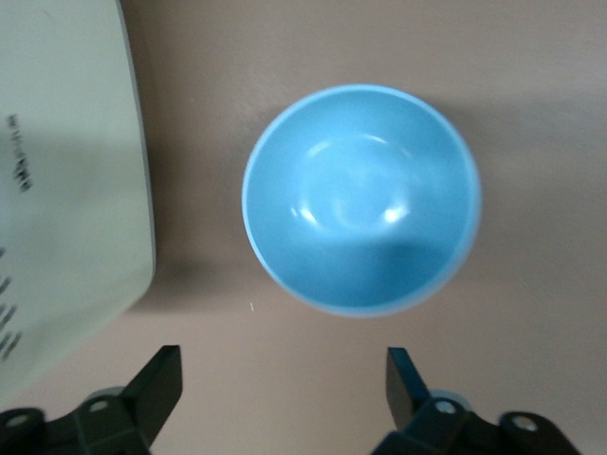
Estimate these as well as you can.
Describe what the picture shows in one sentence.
An empty blue bowl sits on a plain beige-brown surface, with part of a pale object with dark markings at the left and two black gripper fingers at the bottom edge.

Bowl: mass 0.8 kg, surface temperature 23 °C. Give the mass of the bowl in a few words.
0.8 kg

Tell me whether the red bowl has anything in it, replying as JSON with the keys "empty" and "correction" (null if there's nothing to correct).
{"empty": true, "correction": "The bowl is blue, not red."}

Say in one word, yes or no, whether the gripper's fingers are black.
Yes

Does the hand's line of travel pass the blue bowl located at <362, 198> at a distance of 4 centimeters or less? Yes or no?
No.

